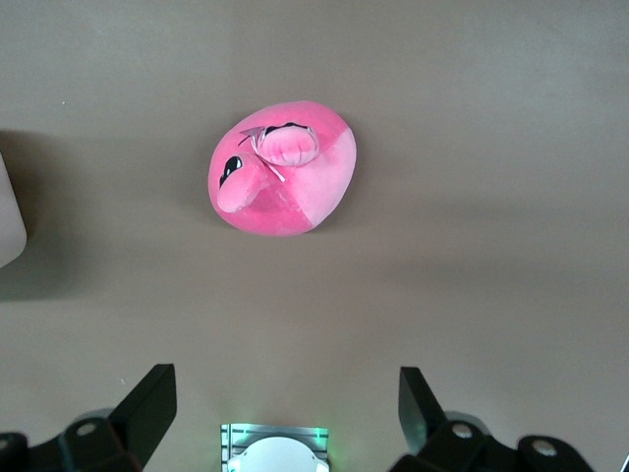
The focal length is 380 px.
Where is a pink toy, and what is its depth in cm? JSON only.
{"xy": [282, 166], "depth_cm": 37.9}
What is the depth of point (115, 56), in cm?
48.1
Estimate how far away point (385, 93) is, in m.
0.499
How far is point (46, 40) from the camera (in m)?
0.474
